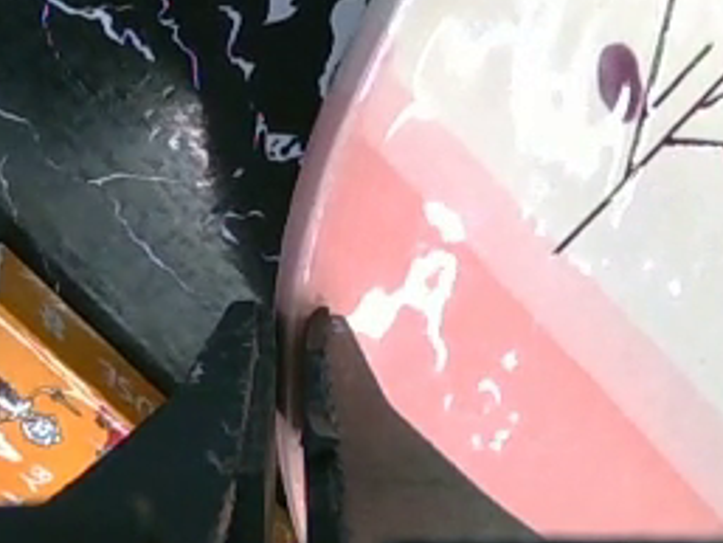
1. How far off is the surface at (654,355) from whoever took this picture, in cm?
19.9 cm.
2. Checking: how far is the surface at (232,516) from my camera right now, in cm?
8.8 cm.
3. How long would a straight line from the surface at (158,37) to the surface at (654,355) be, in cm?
10.4 cm.
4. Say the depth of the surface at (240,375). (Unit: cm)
11.7 cm.
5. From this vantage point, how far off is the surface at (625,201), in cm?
18.1 cm.
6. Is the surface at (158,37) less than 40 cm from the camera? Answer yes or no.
Yes.
